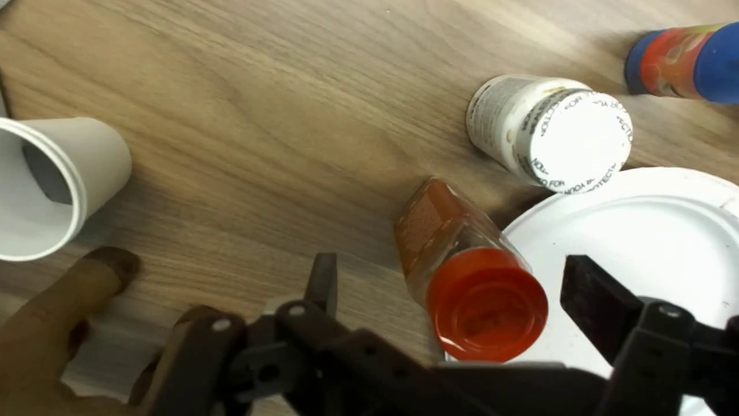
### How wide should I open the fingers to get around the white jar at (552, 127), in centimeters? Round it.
4 cm

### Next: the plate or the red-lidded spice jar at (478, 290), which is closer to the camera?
The red-lidded spice jar

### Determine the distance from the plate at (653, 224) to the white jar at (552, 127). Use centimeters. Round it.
15 cm

